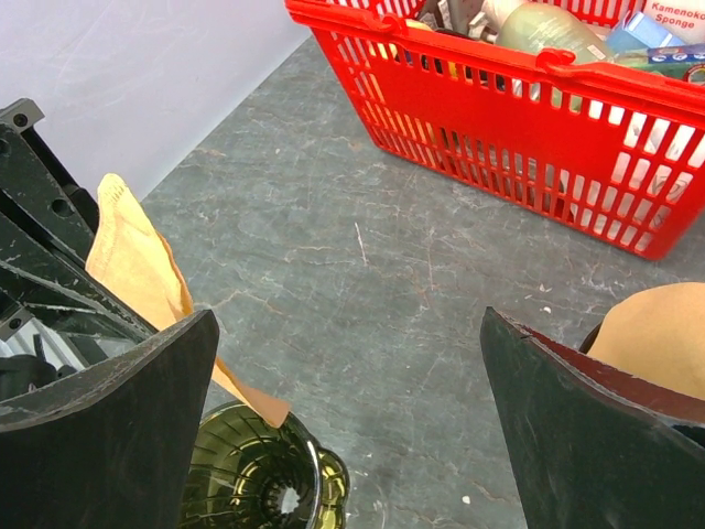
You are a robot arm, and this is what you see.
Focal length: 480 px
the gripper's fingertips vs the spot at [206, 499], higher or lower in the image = Higher.
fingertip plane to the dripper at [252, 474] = 19 mm.
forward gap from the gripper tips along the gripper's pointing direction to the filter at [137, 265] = 18 mm.
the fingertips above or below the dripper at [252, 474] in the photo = Above.
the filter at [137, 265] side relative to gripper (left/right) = Left.
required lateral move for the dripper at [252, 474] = Left.
